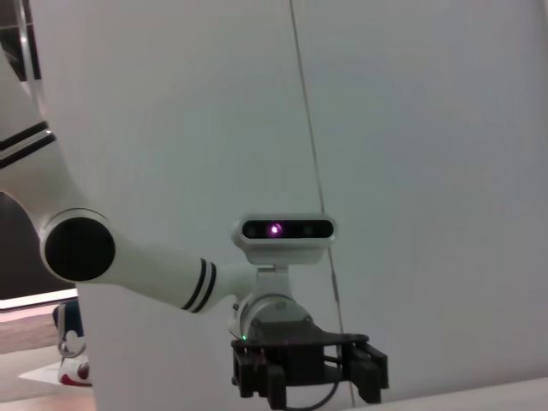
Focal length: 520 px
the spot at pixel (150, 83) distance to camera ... 80.0 centimetres.
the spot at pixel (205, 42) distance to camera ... 80.5 centimetres.
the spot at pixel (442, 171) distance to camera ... 83.0 centimetres.
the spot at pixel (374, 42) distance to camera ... 81.5 centimetres.
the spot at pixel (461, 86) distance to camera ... 82.4 centimetres.
